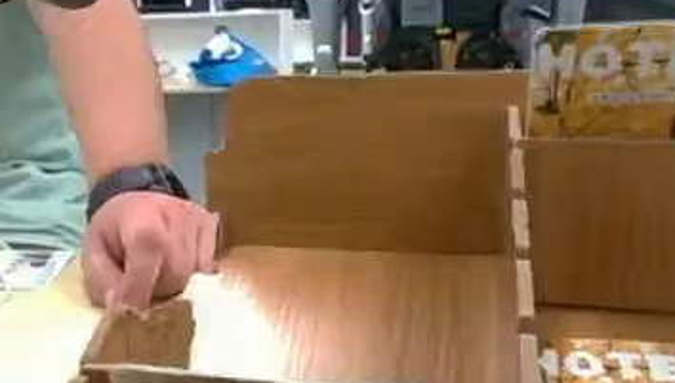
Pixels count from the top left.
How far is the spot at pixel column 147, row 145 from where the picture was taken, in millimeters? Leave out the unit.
592
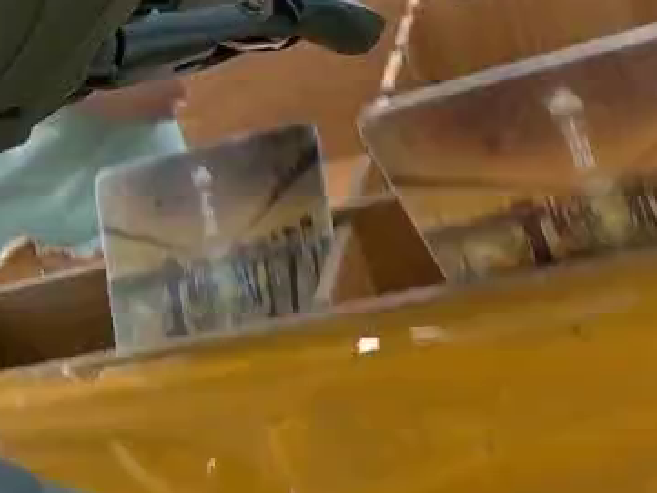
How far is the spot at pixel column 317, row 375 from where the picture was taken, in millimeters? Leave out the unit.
144
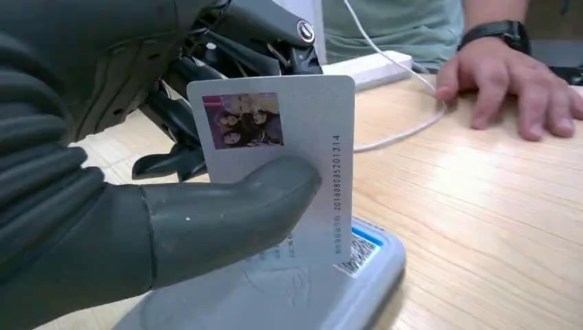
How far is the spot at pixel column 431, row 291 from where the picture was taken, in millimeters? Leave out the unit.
157
